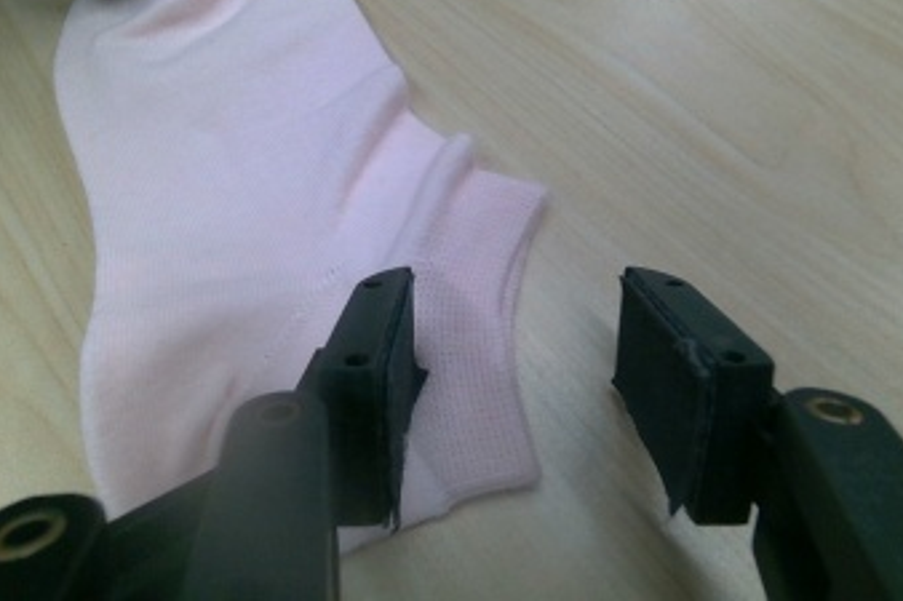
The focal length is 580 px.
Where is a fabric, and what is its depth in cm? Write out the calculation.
Location: (273, 180)
Endpoints: (97, 241), (527, 241)
Span in the image = 527 - 97 = 430 px
Real span ≈ 9.6 cm
Distance = focal length × real span / span in the image = 580 × 9.6 / 430 = 12.9 cm
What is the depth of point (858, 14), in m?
0.159
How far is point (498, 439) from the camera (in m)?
0.106
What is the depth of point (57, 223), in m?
0.133
